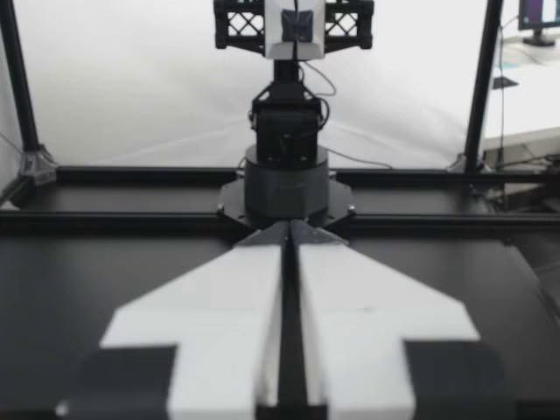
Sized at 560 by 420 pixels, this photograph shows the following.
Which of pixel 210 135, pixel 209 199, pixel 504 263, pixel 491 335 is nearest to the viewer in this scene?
pixel 491 335

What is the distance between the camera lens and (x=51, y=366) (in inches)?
21.61

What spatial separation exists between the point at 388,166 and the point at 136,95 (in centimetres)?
46.1

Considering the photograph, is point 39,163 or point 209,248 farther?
point 39,163

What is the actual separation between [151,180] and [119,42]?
0.239m

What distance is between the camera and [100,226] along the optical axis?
79.4cm

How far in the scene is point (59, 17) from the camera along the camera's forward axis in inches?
35.25

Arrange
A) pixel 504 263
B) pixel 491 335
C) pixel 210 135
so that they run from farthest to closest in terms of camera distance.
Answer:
1. pixel 210 135
2. pixel 504 263
3. pixel 491 335

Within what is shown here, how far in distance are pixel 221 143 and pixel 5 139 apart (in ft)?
1.202

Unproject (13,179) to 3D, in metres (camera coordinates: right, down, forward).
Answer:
(-0.462, -0.044, 0.908)

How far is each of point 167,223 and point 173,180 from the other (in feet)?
0.527

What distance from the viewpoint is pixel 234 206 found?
0.799 metres

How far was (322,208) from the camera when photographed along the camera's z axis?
0.793 m

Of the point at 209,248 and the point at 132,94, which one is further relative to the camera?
the point at 132,94

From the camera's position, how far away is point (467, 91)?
931 millimetres

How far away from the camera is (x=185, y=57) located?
0.977 meters

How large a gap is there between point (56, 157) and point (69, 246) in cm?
30.1

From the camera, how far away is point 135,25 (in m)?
0.932

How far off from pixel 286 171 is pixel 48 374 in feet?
1.203

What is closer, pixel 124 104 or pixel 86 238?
pixel 86 238

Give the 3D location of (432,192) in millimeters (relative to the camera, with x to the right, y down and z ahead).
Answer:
(219, -24, 903)

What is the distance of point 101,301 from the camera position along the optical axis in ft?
2.106

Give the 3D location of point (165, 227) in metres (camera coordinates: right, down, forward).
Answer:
(-0.187, 0.029, 0.793)
